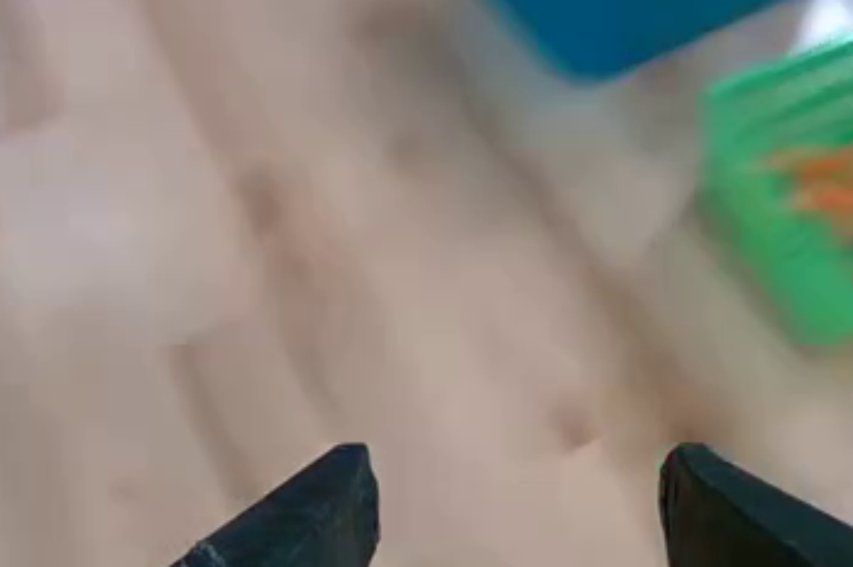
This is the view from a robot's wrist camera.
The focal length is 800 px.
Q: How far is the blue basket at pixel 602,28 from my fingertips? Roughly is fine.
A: 11 in.
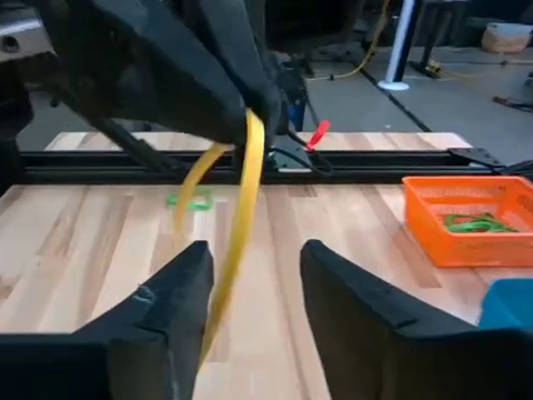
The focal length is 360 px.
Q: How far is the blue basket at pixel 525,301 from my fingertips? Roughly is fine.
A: 13 in.
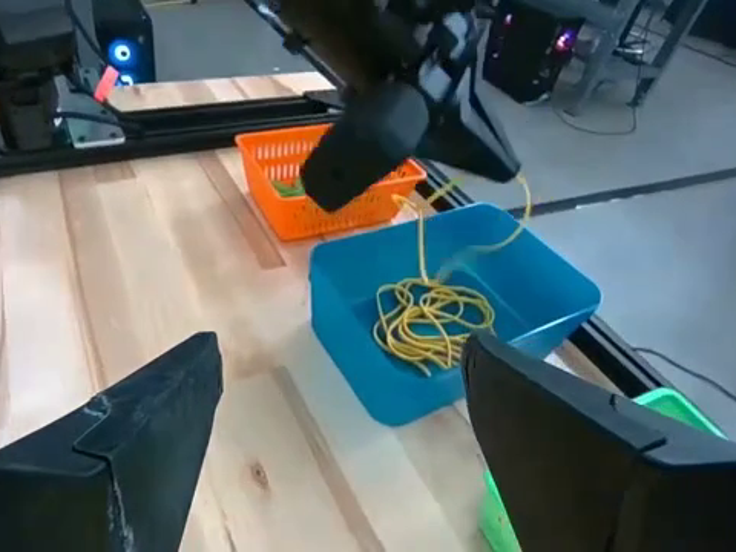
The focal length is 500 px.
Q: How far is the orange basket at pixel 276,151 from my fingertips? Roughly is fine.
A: 16 in.
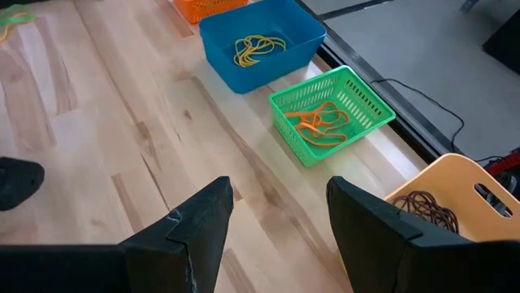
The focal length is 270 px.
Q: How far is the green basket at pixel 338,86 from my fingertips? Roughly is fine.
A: 14 in.
